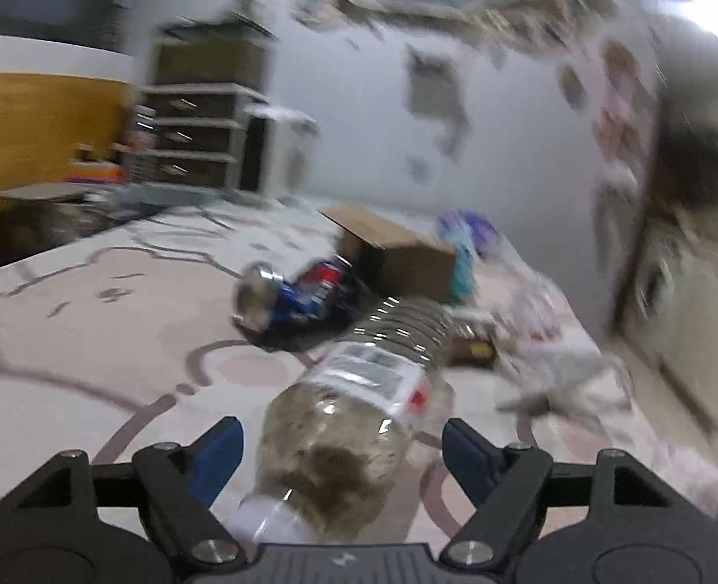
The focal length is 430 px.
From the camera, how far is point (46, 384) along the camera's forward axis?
0.726ft

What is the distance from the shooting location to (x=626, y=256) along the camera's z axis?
1.123 m

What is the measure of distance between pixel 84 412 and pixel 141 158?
104.5cm

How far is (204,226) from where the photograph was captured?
687 millimetres

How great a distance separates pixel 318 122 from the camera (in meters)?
1.203

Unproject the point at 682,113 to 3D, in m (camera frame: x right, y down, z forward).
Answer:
(2.415, -1.387, 2.355)

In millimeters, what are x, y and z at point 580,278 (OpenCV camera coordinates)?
(659, -49, 1175)

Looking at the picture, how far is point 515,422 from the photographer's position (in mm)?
278

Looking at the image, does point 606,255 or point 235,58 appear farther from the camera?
point 606,255

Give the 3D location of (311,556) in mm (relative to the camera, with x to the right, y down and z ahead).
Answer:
(-7, 40, 57)

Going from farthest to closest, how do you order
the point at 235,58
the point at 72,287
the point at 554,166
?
the point at 554,166 → the point at 235,58 → the point at 72,287

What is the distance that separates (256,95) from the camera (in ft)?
3.610

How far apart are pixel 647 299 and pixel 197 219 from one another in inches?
117.52

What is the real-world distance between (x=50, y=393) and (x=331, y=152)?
3.654ft

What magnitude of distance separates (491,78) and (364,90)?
1.183ft

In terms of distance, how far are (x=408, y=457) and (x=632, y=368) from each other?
8.968ft

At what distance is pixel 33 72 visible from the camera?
832mm

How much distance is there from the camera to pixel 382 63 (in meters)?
1.115

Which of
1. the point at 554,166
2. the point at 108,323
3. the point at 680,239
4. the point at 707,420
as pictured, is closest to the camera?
the point at 108,323

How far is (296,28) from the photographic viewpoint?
1124 mm

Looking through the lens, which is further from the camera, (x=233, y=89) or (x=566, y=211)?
(x=566, y=211)

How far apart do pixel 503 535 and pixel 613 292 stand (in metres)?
1.334

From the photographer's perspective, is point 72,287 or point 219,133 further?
point 219,133
